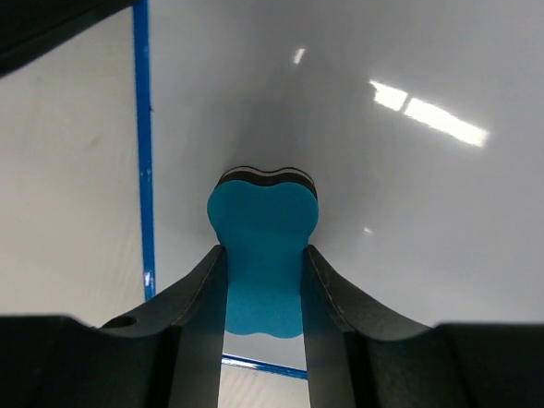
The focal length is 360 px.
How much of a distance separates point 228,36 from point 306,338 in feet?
0.36

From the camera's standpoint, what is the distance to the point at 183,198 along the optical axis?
0.16m

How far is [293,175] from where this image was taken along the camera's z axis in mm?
136

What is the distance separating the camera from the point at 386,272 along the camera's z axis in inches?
6.31

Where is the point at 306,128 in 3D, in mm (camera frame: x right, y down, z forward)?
(13, -29, 138)

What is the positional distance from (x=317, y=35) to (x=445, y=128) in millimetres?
57

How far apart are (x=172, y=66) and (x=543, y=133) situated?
13.7 centimetres

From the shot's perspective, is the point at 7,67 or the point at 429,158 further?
the point at 429,158

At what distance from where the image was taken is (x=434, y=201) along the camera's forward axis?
14.4cm

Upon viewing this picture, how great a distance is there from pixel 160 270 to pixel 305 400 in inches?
4.38

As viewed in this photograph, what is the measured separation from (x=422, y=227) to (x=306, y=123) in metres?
0.07

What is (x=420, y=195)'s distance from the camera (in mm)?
144

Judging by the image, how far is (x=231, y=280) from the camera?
14.1cm

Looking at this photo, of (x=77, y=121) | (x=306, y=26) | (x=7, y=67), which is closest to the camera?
(x=7, y=67)

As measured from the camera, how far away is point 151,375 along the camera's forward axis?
52mm

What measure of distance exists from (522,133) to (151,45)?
0.14 meters

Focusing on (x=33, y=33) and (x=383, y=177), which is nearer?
(x=33, y=33)

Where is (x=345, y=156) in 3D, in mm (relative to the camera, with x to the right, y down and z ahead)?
(29, -18, 141)

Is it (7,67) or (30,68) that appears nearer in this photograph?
(7,67)

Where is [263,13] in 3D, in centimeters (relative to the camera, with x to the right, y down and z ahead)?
(-0.3, -6.5, 12.4)

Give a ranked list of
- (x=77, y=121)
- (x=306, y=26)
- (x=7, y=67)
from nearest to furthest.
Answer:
(x=7, y=67)
(x=306, y=26)
(x=77, y=121)

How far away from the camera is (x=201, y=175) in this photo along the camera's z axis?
15.2 cm

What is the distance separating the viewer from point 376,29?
0.12 meters
